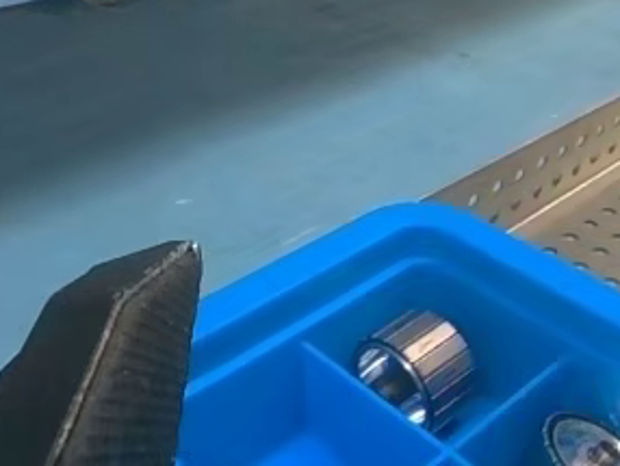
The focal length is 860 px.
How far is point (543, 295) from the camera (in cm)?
24.4
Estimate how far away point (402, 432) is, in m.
0.223
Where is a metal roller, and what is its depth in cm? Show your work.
Location: (419, 363)
Edge pixels: (380, 331), (464, 399)
Size in the image = √((464 - 380)² + (399 - 331)²) = 108 px
True size ≈ 3.1 cm
Distance from the camera = focal length × true size / size in the image = 860 × 3.1 / 108 = 24.7 cm
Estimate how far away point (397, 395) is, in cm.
24.6
